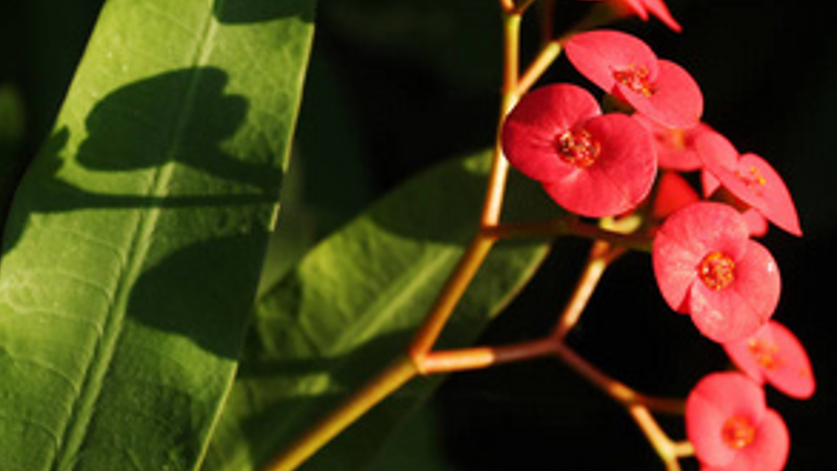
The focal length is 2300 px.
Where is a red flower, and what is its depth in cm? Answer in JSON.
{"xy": [581, 152], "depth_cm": 21.8}
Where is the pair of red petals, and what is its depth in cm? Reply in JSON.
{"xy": [735, 435], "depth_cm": 24.3}
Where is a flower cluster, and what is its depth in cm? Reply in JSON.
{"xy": [647, 181], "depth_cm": 21.6}
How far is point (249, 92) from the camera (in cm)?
24.3
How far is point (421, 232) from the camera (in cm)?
26.8
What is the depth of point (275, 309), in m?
0.266
